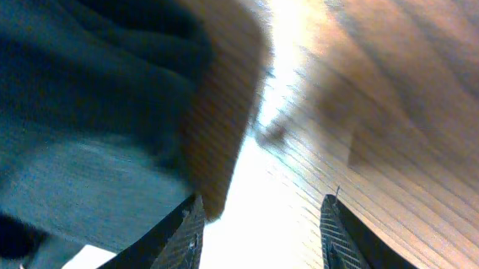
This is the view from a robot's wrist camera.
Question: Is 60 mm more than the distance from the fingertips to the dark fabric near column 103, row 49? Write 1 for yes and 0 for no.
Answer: 0

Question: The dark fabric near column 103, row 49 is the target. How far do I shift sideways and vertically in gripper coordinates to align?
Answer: left 57 mm / up 52 mm

